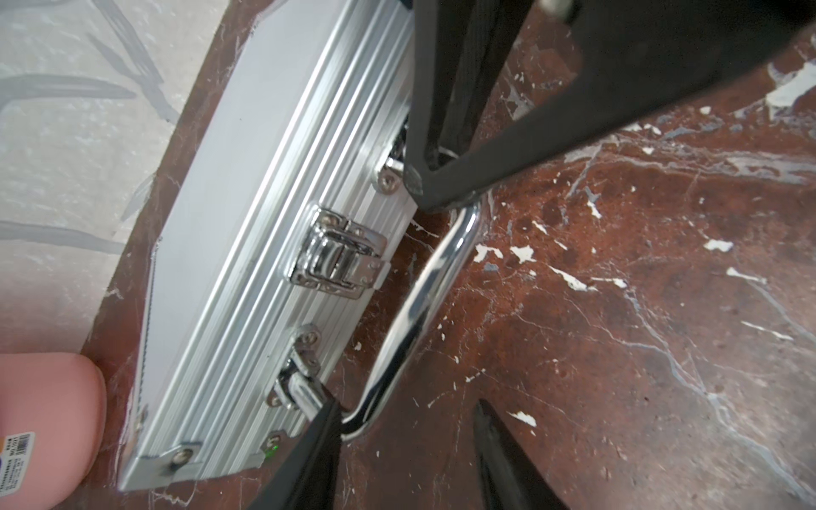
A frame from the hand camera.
What is the distance that the fingertips are from the latch at (341, 266)? Use a full sentence. From the fingertips, the distance to the latch at (341, 266) comes to 5.7 cm.
Need depth of the chrome metal handle at (434, 282) from the camera. Use a full sentence. The picture puts the chrome metal handle at (434, 282) at a depth of 8.7 cm.
how far left-right is the chrome metal handle at (434, 282) relative to the hand
Use a full sentence. The arm's lateral step to align the jaws with the chrome metal handle at (434, 282) is 0.9 cm right.
In the tool frame, what's the up-or-down component of the offset to the chrome metal handle at (434, 282) from the tool axis? Use a full sentence. Looking through the wrist camera, the vertical separation between the gripper's forward line and the chrome metal handle at (434, 282) is 4.1 cm up.
